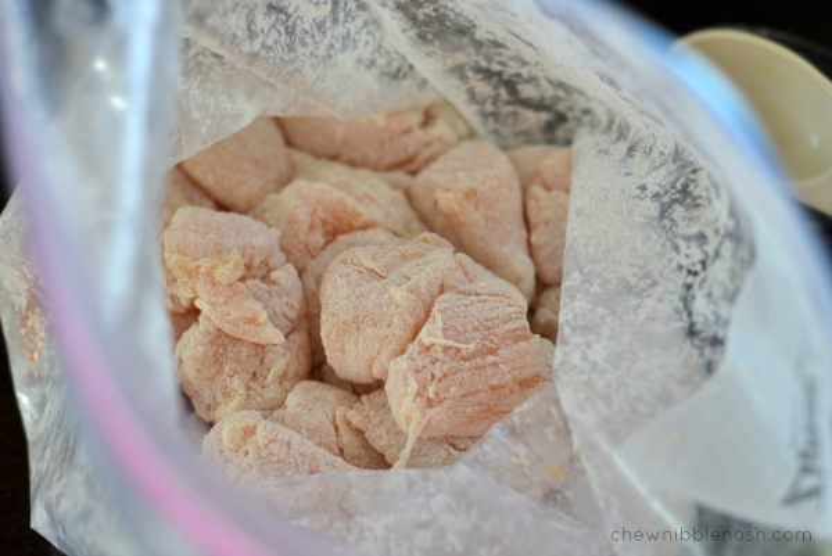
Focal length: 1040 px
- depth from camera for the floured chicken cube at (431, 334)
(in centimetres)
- About 25.8 centimeters
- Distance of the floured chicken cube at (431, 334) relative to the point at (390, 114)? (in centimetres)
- About 10.0 centimeters
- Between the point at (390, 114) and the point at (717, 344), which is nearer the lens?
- The point at (717, 344)
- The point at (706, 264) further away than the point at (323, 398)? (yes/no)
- No
